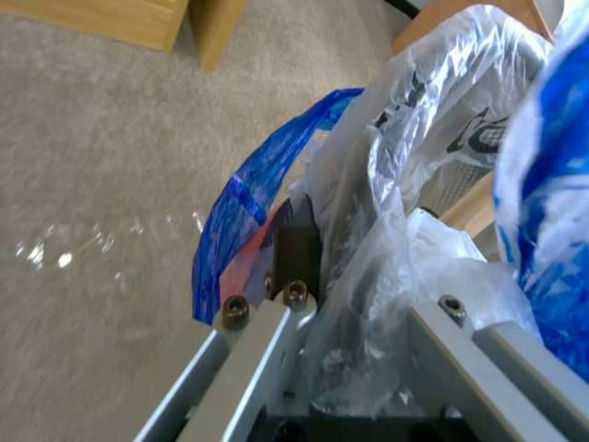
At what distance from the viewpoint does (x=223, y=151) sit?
55.5 cm

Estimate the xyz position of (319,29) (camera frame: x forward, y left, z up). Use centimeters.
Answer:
(91.4, -7.6, 43.9)

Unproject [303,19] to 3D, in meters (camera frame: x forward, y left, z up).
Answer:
(0.871, -0.026, 0.439)

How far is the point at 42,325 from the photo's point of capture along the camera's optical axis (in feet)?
1.083

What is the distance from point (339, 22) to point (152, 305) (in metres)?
0.919

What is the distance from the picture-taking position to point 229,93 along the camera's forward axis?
60.5 centimetres

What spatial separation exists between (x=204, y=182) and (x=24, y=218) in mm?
235

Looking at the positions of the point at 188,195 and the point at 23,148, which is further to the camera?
the point at 188,195

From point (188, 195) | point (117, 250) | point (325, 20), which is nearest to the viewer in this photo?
point (117, 250)

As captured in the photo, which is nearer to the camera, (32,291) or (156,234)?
(32,291)

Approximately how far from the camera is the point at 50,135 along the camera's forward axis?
0.384m

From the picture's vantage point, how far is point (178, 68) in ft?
1.777

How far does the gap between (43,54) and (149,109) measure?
13.7 cm

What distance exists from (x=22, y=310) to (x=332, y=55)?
33.81 inches

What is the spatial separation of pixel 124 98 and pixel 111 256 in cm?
19.2

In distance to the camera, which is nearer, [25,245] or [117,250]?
[25,245]

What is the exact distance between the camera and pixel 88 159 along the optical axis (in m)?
0.406

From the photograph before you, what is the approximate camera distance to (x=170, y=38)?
0.500 metres

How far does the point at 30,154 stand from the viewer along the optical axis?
36.6 centimetres

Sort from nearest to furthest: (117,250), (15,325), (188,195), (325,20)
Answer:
(15,325) → (117,250) → (188,195) → (325,20)

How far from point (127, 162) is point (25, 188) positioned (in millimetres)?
119

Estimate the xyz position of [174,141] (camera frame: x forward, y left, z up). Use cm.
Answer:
(49.7, 19.9, 9.8)

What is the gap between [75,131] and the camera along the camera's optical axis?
0.404m
